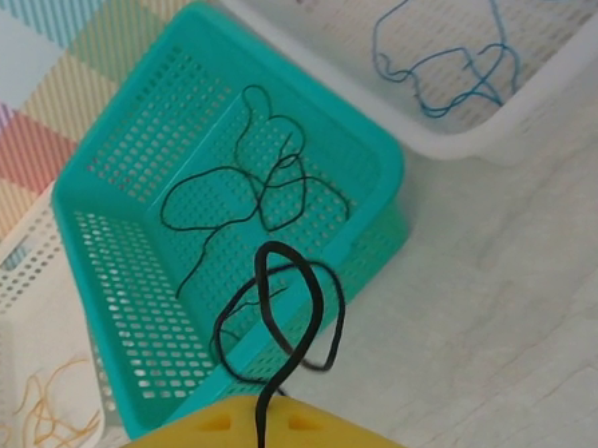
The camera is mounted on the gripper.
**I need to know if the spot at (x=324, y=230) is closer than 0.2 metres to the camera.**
No

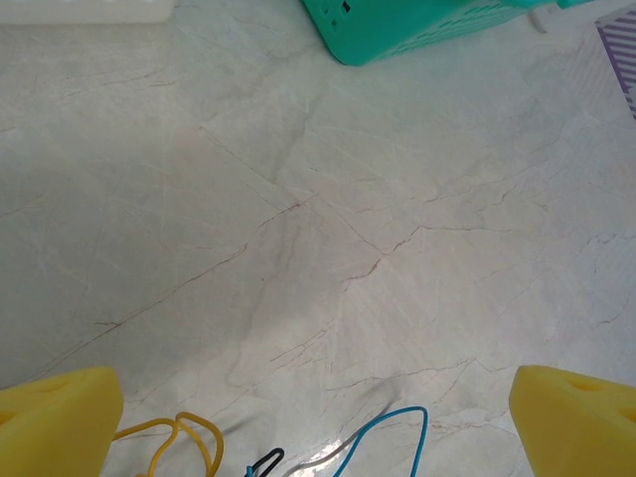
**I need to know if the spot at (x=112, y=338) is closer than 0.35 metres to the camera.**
Yes

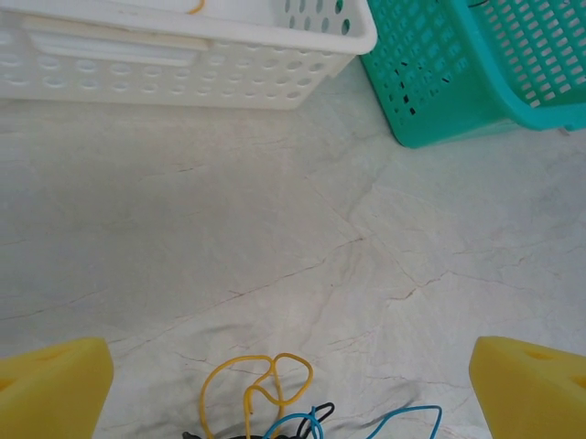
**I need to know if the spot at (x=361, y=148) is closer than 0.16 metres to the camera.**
No

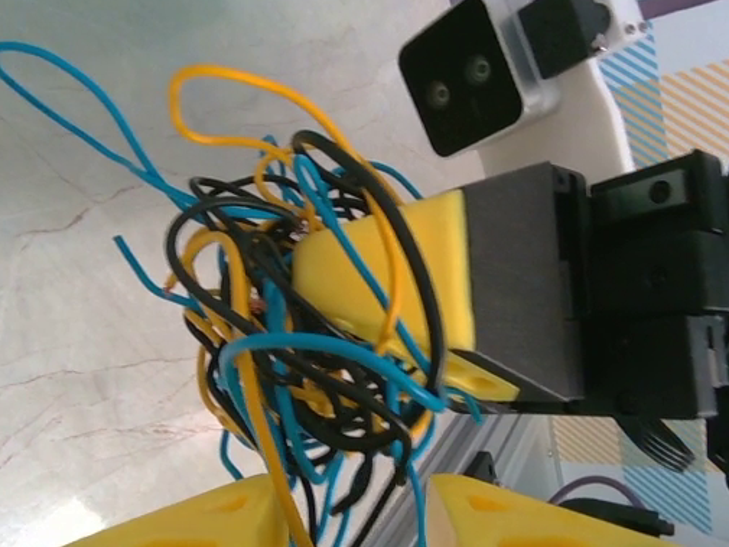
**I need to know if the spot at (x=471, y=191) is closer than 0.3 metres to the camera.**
Yes

